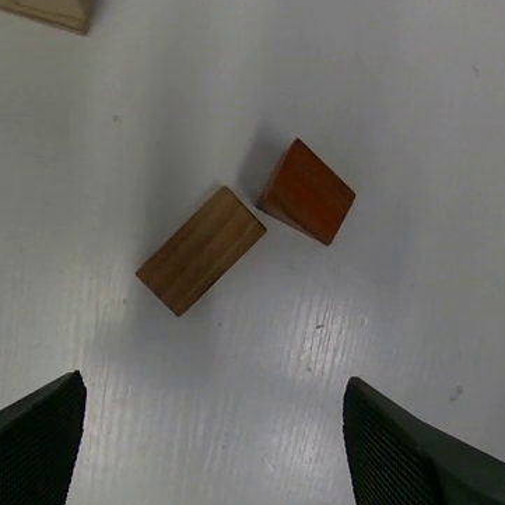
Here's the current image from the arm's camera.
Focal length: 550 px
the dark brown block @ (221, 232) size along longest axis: 5.7cm
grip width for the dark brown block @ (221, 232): 2.7cm
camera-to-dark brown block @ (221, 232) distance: 25.2cm
